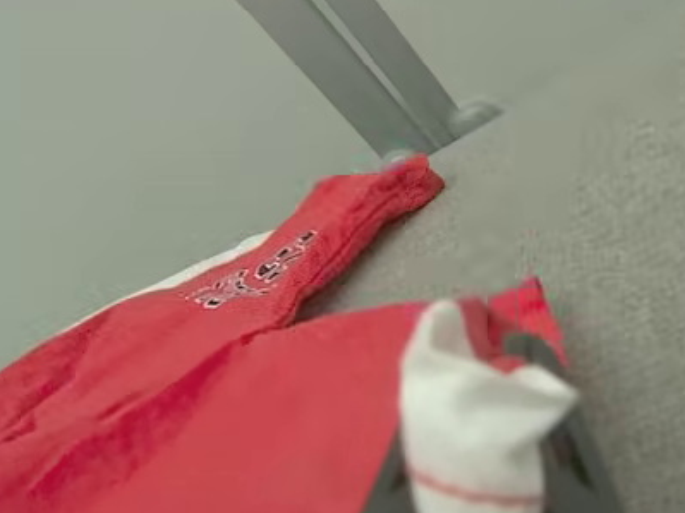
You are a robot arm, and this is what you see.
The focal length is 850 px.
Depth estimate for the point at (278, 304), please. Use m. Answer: ~0.288m
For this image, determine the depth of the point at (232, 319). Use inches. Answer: ~11.3in
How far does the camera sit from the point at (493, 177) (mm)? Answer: ~290mm
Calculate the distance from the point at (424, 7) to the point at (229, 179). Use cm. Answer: ~21.7cm
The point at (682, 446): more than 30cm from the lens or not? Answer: no
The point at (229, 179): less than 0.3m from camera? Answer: no
